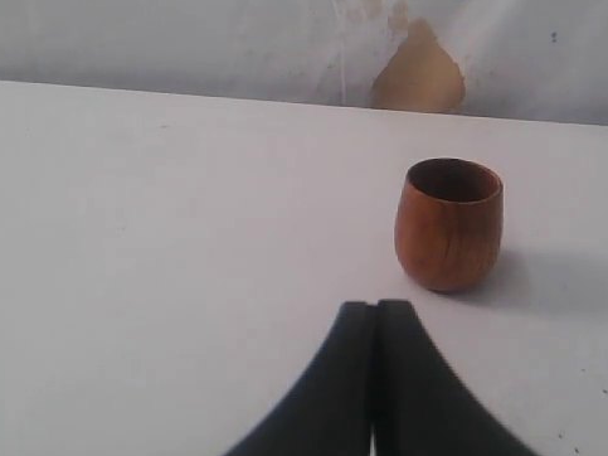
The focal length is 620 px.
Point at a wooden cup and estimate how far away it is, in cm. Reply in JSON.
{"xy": [450, 207], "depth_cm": 39.4}
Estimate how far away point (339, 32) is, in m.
0.74
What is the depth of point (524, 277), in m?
0.46
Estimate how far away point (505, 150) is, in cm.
66.3
